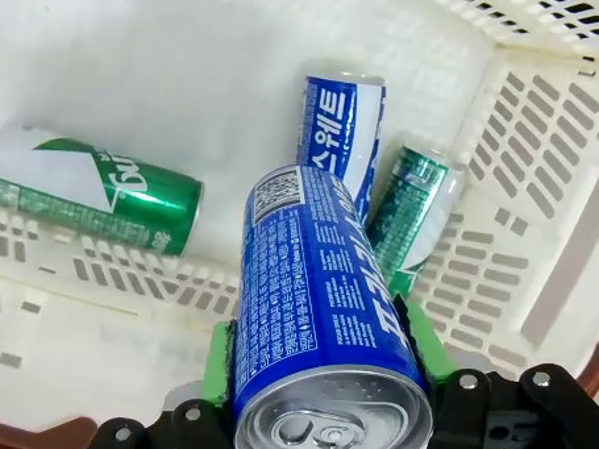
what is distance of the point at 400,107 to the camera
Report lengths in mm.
336 mm
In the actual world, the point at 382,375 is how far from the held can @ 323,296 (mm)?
30 mm
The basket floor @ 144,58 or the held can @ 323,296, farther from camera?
The basket floor
